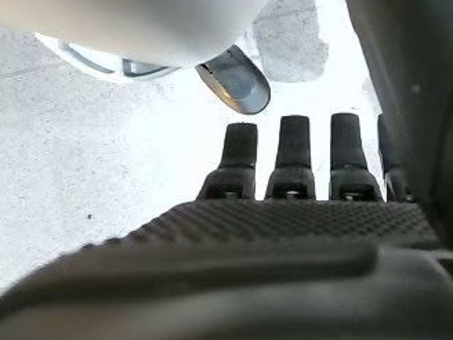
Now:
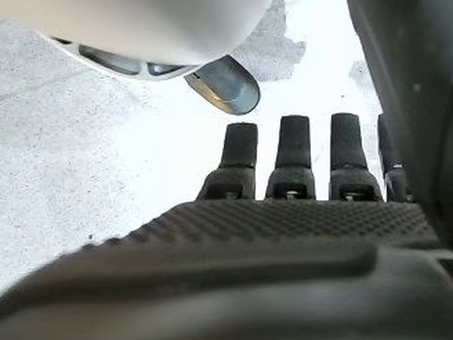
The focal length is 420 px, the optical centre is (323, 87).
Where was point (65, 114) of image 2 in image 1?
[80, 93]
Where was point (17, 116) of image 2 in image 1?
[35, 91]
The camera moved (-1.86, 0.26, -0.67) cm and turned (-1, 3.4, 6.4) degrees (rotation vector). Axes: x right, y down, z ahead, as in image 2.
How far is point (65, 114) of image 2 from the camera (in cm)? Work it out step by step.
Same point in image 1: (80, 93)
Lens distortion: small
With the camera's turn undone = (80, 93) rotated by (1, -3.4, -6.4) degrees = (48, 115)
Shift in x = 48 − 65 = -17 px
Pixels from centre = 48 − 323 = -275 px
Depth = (focal length × move right − pixels from centre × move ahead) / shift = (420 × (-1.86) − (-275) × (-0.67)) / (-17) = (-781.2 − 184.25) / (-17) = -965.45 / (-17) = 56.8 cm
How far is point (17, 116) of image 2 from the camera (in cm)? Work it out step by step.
Same point in image 1: (35, 91)
Lens distortion: small
With the camera's turn undone = (35, 91) rotated by (1, -3.4, -6.4) degrees = (-1, 119)
Shift in x = -1 − 17 = -18 px
Pixels from centre = -1 − 323 = -324 px
Depth = (focal length × move right − pixels from centre × move ahead) / shift = (420 × (-1.86) − (-324) × (-0.67)) / (-18) = (-781.2 − 217.08) / (-18) = -998.28 / (-18) = 55.5 cm
